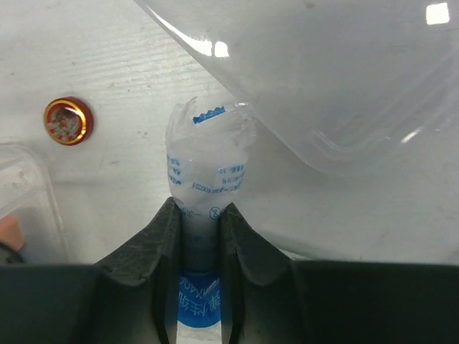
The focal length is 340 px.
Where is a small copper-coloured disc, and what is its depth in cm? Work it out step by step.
Location: (67, 114)
Opposite edges: (44, 121), (93, 121)
Apparent span = 93 - 44 = 49 px
Real span ≈ 2.7 cm
Depth = focal length × real span / apparent span = 340 × 2.7 / 49 = 18.7 cm
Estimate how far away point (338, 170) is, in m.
0.176
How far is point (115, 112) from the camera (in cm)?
18.3
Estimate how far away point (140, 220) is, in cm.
20.0
